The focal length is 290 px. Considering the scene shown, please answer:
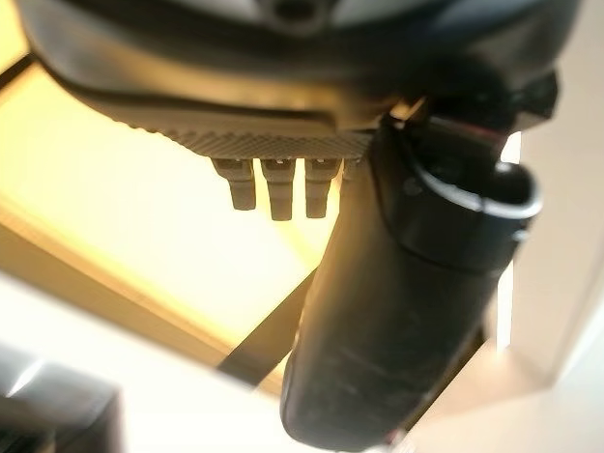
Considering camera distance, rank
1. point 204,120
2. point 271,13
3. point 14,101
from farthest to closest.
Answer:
point 14,101 → point 204,120 → point 271,13

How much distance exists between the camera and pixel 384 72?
0.158ft

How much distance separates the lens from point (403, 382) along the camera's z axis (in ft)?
0.24

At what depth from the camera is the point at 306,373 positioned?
0.309 ft

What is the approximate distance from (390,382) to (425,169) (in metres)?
0.06

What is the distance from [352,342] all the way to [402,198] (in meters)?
0.04

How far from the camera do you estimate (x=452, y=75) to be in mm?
48

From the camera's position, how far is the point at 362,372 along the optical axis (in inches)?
3.11

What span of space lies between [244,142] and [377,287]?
4.9cm

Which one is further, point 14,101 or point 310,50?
point 14,101

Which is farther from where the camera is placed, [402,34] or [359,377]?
[359,377]

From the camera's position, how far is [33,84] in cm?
31.5

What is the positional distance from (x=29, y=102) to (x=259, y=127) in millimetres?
382

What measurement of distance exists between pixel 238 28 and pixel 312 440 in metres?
0.13

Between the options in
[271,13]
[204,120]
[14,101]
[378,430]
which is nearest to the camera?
[271,13]

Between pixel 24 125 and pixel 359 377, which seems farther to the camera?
pixel 24 125

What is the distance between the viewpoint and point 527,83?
0.05 meters

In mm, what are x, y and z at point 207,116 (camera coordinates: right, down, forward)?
(-20, -24, 66)

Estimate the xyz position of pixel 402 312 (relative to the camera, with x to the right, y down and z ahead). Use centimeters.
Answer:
(2.2, 1.9, 6.3)

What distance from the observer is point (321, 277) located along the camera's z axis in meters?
0.08

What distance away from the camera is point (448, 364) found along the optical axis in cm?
6.8

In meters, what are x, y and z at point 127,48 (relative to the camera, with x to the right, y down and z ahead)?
(-0.026, -0.027, 0.047)

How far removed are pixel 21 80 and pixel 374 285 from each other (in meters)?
0.41
